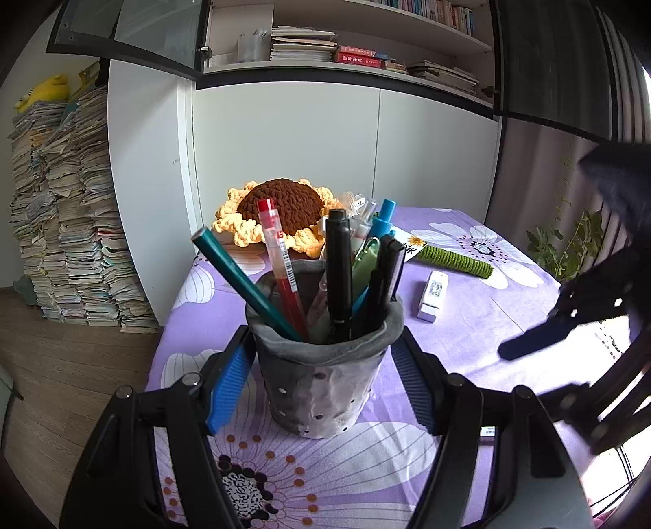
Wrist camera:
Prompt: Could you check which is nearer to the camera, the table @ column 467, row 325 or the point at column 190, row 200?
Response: The table @ column 467, row 325 is closer to the camera.

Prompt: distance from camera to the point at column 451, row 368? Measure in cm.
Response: It's about 18.4 centimeters away.

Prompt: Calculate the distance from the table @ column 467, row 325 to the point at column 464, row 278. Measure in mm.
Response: Looks like 101 millimeters.

